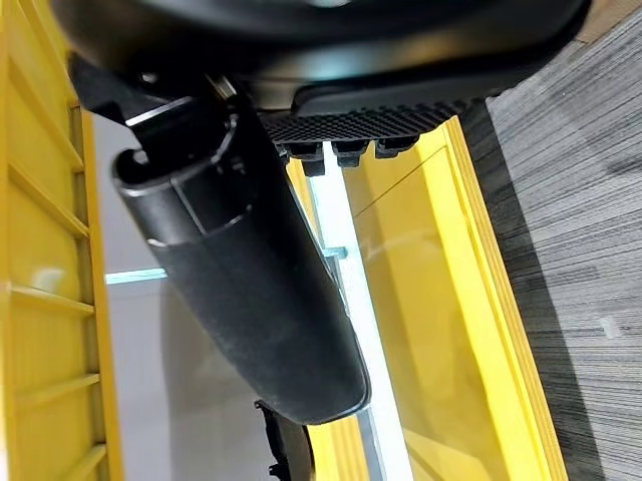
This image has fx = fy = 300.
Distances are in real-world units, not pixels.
Operator: What distance separates the spot at pixel (x=534, y=124) from the spot at pixel (x=555, y=399)? Round it.
Robot: 25 in.
Operator: At what distance from the camera does the spot at pixel (x=593, y=265) appear? Round it.
Robot: 24 in.
Operator: How far away from the viewer does the spot at pixel (x=555, y=399) sit? Round it.
Robot: 28 in.
